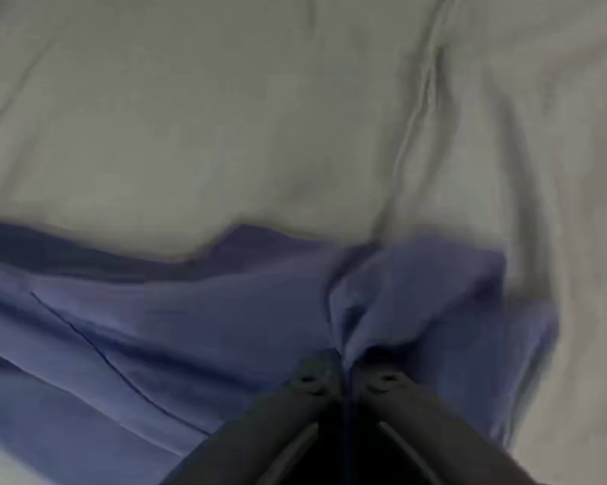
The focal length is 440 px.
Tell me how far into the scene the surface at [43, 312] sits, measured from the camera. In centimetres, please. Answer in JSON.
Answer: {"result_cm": 28.0}
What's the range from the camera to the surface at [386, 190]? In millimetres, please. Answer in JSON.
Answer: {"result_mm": 262}
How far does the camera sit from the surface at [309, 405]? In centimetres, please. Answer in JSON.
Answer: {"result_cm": 8.7}
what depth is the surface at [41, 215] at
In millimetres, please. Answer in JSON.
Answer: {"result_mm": 340}
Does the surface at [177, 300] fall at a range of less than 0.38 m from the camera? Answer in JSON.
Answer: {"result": true}
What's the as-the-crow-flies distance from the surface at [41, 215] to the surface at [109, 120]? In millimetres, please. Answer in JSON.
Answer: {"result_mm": 105}
